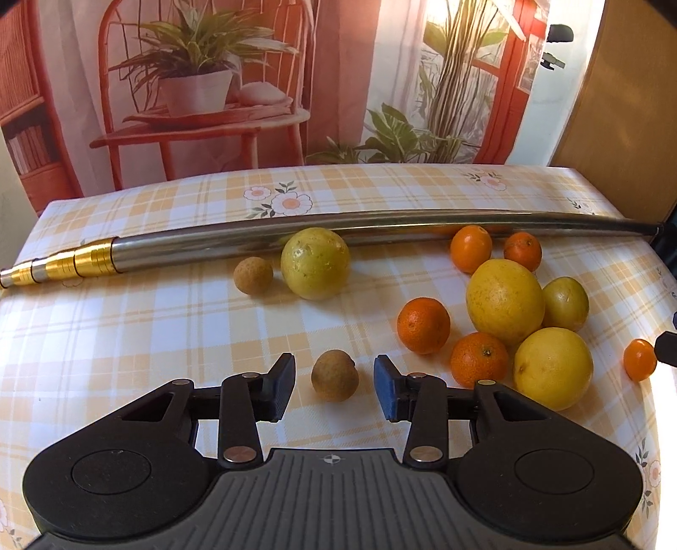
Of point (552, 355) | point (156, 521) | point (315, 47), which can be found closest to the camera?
point (156, 521)

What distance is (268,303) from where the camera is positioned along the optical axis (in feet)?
0.669

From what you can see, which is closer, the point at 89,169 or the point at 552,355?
the point at 552,355

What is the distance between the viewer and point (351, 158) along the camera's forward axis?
615 millimetres

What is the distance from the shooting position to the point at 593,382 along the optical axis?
177 millimetres

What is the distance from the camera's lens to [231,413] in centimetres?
7.4

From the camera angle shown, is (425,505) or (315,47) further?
(315,47)

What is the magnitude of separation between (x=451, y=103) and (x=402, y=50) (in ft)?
0.505

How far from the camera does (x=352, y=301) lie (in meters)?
0.210

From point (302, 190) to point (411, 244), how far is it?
0.385ft

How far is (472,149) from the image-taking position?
2.007 feet

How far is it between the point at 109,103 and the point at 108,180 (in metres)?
0.177

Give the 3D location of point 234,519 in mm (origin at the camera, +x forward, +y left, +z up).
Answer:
(40, 17, -39)

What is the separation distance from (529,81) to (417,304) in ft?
2.173

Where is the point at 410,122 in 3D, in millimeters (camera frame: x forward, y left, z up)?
(563, -152, 324)

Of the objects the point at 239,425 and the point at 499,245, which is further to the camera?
the point at 499,245

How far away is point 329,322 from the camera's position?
0.198 meters

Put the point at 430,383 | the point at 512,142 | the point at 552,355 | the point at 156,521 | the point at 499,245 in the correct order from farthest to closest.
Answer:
the point at 512,142 → the point at 499,245 → the point at 552,355 → the point at 430,383 → the point at 156,521

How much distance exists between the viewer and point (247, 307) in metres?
0.201

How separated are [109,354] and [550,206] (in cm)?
48.7

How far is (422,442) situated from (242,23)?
22.64 inches

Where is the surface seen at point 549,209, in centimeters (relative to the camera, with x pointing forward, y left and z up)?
(33.1, -27.6, 9.7)

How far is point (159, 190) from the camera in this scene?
0.288 meters
